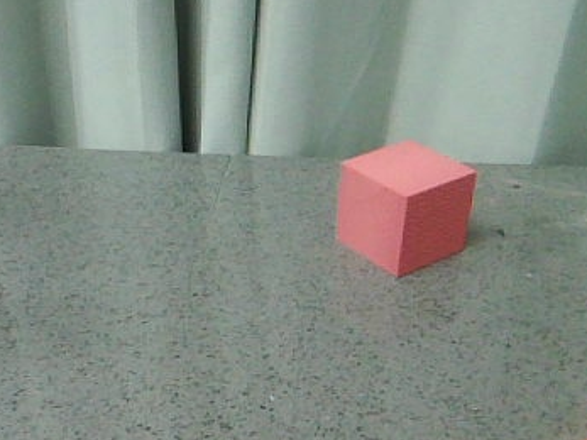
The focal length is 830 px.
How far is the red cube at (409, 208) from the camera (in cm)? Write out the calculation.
True span ≈ 8.3 cm
Opposite edges: (338, 197), (467, 218)
Span in pixels = sqrt((467 - 338)^2 + (218 - 197)^2) = 131 px
Distance from the camera = focal length * true span / span in pixels = 830 * 8.3 / 131 = 52.6 cm
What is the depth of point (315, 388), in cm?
45.1
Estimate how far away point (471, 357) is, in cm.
46.9
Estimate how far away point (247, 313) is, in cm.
51.1
